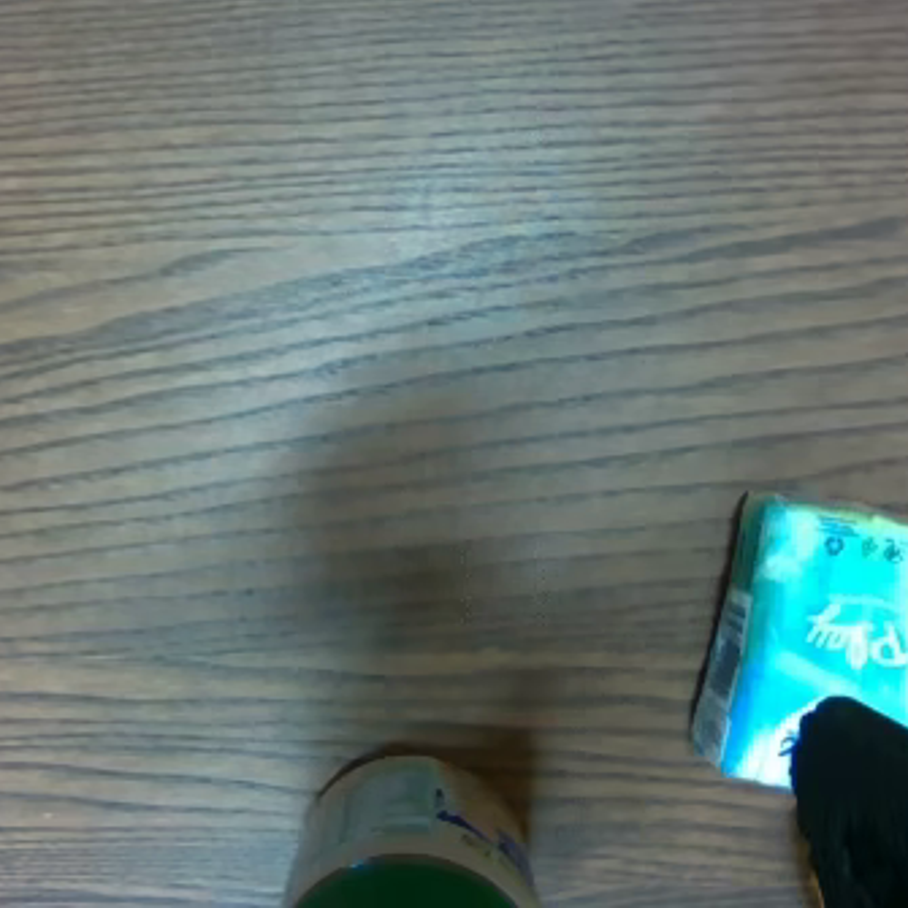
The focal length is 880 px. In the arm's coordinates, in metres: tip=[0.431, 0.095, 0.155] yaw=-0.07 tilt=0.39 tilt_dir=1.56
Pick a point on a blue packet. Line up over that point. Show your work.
Blue packet: at (838, 600)
Where the gripper would land: (393, 514)
Offset right in the picture ≈ 0.113 m
Offset up in the picture ≈ -0.017 m
Picture right, in the arm's axes = (cos(yaw), sin(yaw)) = (cos(-0.07), sin(-0.07)) = (0.998, -0.070)
Picture up, in the arm's axes = (-sin(yaw), cos(yaw)) = (0.070, 0.998)
Move = offset right * picture right + offset up * picture up = 0.113 * (0.998, -0.070) + (-0.017) * (0.070, 0.998) = (0.112, -0.025) m
New position = tip + move = (0.431, 0.095) + (0.112, -0.025) = (0.543, 0.070) m
Length of the move = sqrt(0.112^2 + (-0.025)^2) = 0.115 m
Lined up to begin with (within 0.02 m)? 0.115 >= 0.02, so no
